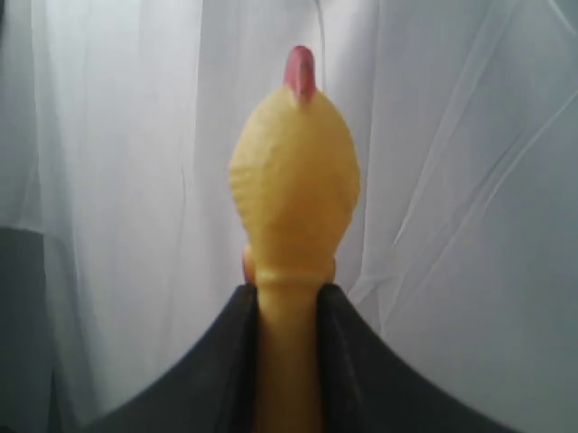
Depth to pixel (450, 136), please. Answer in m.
around 0.458 m
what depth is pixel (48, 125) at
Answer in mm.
around 768 mm
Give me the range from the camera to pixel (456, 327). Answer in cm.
around 45.3 cm
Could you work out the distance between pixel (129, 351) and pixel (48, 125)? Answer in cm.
around 40.5 cm
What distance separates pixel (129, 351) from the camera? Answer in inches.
around 26.6 in
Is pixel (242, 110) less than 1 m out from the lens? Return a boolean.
true
